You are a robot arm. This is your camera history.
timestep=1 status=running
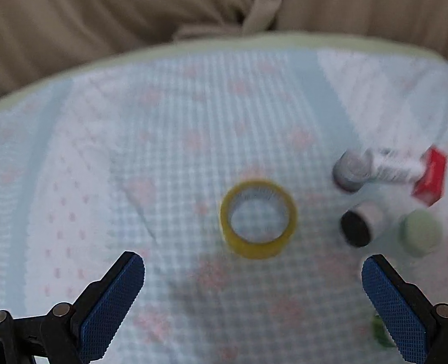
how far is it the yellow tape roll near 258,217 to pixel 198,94 26.8 cm
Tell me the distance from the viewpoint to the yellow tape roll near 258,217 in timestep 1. 35.1 cm
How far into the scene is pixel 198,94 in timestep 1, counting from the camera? 47.7 cm
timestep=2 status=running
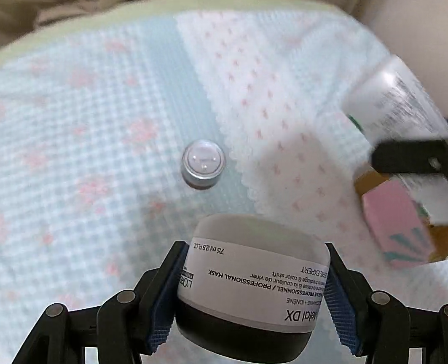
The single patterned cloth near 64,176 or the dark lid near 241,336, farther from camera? the single patterned cloth
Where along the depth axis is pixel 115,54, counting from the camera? 41.2 cm
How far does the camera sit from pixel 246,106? 41.3 cm
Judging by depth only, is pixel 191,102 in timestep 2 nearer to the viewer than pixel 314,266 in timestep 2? no
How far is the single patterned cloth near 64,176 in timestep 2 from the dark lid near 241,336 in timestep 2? 32.1 cm
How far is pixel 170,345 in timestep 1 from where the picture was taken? 26.0 cm
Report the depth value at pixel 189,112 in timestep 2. 38.3 cm
